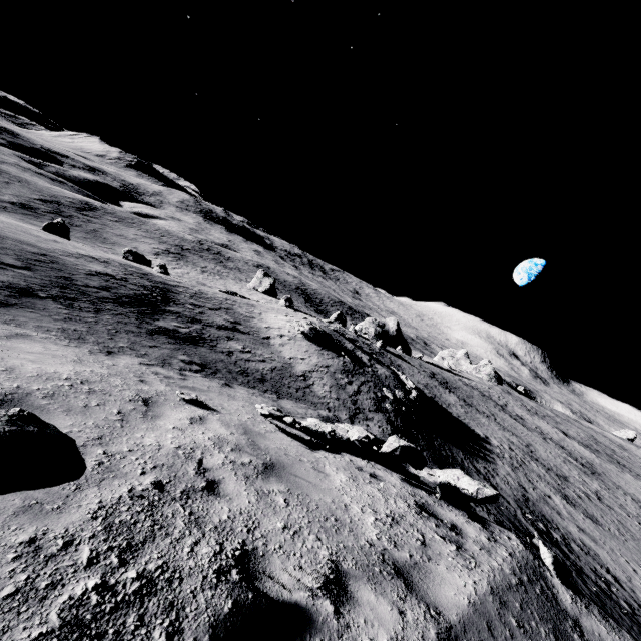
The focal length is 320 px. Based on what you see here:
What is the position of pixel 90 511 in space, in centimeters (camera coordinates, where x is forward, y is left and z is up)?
(332, 238, -198)

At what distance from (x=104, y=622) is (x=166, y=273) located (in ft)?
123

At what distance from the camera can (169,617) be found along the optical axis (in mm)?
2574

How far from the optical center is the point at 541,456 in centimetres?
3756

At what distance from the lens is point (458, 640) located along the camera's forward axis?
347cm

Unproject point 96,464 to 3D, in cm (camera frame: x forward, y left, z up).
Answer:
(408, 285, -183)

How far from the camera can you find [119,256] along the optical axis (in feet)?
157

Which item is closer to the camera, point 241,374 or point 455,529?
point 455,529

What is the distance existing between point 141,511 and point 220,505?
963 mm

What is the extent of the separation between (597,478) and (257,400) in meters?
49.9

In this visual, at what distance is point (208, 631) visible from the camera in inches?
102

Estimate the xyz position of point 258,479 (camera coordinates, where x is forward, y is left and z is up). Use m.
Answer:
(5.18, 1.00, -2.57)

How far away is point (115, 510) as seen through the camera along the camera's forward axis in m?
3.46

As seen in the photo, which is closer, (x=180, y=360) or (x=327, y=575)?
(x=327, y=575)

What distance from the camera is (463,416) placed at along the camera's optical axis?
37688mm

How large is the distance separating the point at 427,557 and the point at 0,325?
1050cm

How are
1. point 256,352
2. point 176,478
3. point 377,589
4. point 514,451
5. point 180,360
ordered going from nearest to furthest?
point 377,589 → point 176,478 → point 180,360 → point 256,352 → point 514,451

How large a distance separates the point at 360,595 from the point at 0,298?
11896mm

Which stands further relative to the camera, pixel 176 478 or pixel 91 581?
pixel 176 478

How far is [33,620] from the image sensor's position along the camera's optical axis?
2.22 metres

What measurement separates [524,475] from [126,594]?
112 feet

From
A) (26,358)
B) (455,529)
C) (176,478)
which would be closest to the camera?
(176,478)

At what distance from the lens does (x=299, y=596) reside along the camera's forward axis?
10.6 ft
